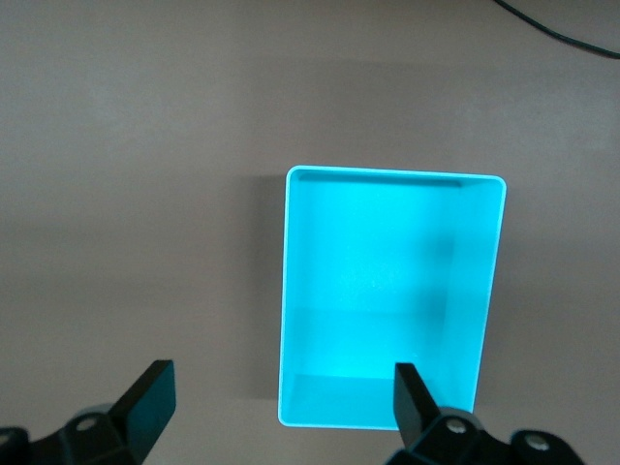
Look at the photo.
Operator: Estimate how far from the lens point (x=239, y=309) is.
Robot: 20.6 inches
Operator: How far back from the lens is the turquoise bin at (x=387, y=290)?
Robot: 20.5 inches
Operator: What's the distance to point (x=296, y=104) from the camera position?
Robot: 18.7 inches
